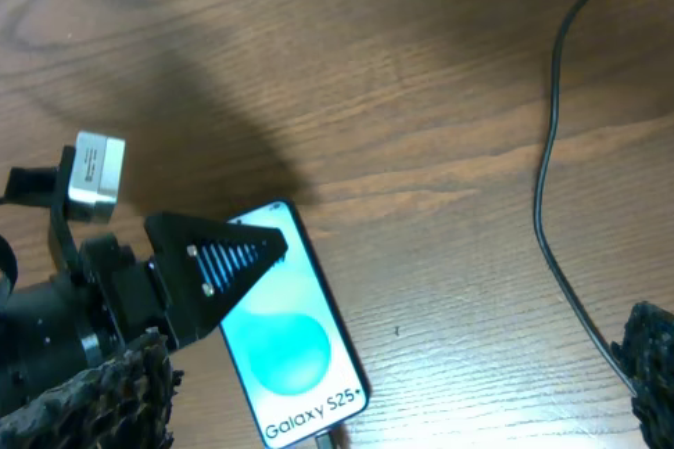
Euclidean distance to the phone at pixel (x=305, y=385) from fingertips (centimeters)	24.3
